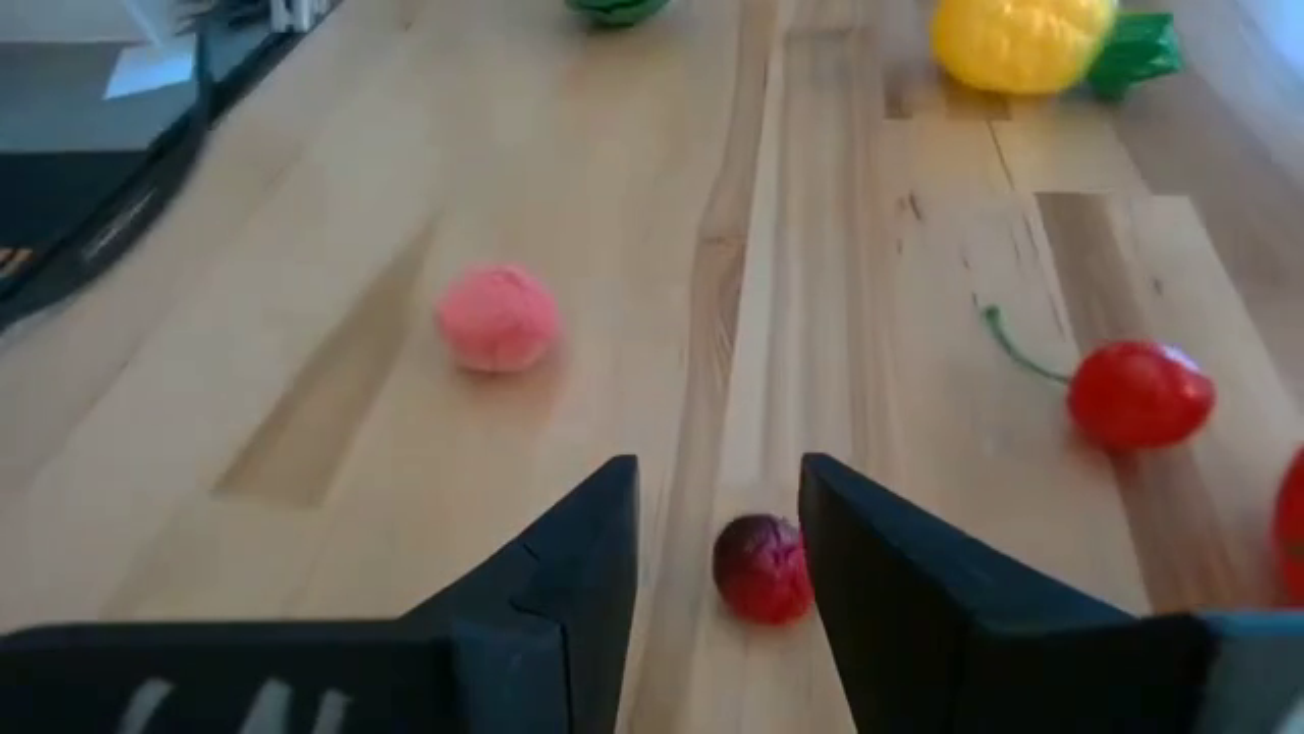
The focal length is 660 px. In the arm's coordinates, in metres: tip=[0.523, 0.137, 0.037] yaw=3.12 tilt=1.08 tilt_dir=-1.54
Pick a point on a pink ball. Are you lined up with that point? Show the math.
Pink ball: at (498, 319)
Going straight down, the gripper lands at: (726, 548)
Gap right in the picture ≈ -0.052 m
Gap up in the picture ≈ 0.057 m
Picture right, in the arm's axes = (cos(yaw), sin(yaw)) = (cos(3.12), sin(3.12)) = (-1.000, 0.022)
Picture up, in the arm's axes = (-sin(yaw), cos(yaw)) = (-0.022, -1.000)
Move = gap right · picture right + gap up · picture up = -0.052 · (-1.000, 0.022) + 0.057 · (-0.022, -1.000) = (0.051, -0.058) m
Goal = tip + move = (0.523, 0.137) + (0.051, -0.058) = (0.574, 0.079) m
Length of the move = √(0.051² + (-0.058)²) = 0.077 m
Lined up (within 0.02 m)? 0.077 ≥ 0.02, so no
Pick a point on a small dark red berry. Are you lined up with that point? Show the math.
Small dark red berry: at (763, 567)
Going straight down, the gripper lands at: (726, 548)
Gap right in the picture ≈ 0.006 m
Gap up in the picture ≈ -0.004 m
Picture right, in the arm's axes = (cos(yaw), sin(yaw)) = (cos(3.12), sin(3.12)) = (-1.000, 0.022)
Picture up, in the arm's axes = (-sin(yaw), cos(yaw)) = (-0.022, -1.000)
Move = gap right · picture right + gap up · picture up = 0.006 · (-1.000, 0.022) + (-0.004) · (-0.022, -1.000) = (-0.006, 0.004) m
Goal = tip + move = (0.523, 0.137) + (-0.006, 0.004) = (0.517, 0.141) m
Length of the move = √((-0.006)² + 0.004²) = 0.007 m
Lined up (within 0.02 m)? 0.007 < 0.02, so yes
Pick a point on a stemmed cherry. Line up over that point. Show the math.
Stemmed cherry: at (1137, 392)
Going straight down, the gripper lands at: (726, 548)
Gap right in the picture ≈ 0.088 m
Gap up in the picture ≈ 0.029 m
Picture right, in the arm's axes = (cos(yaw), sin(yaw)) = (cos(3.12), sin(3.12)) = (-1.000, 0.022)
Picture up, in the arm's axes = (-sin(yaw), cos(yaw)) = (-0.022, -1.000)
Move = gap right · picture right + gap up · picture up = 0.088 · (-1.000, 0.022) + 0.029 · (-0.022, -1.000) = (-0.089, -0.027) m
Goal = tip + move = (0.523, 0.137) + (-0.089, -0.027) = (0.434, 0.110) m
Length of the move = √((-0.089)² + (-0.027)²) = 0.093 m
Lined up before the move (within 0.02 m)? 0.093 ≥ 0.02, so no
